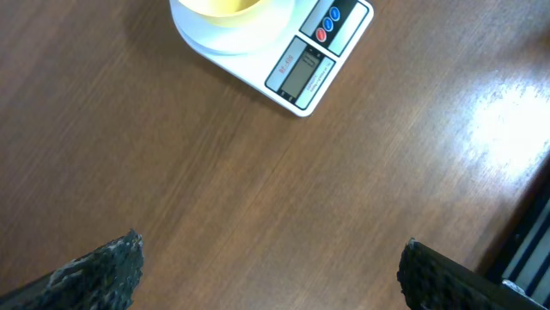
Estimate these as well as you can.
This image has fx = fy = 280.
[INFO] fingers-to-scale seen at (x=285, y=52) vertical offset, gripper frame: 37 mm up.
[INFO] lateral correction for the scale seen at (x=285, y=52): Right.
[INFO] the scale seen at (x=285, y=52) along-axis offset from the fingertips: 262 mm.
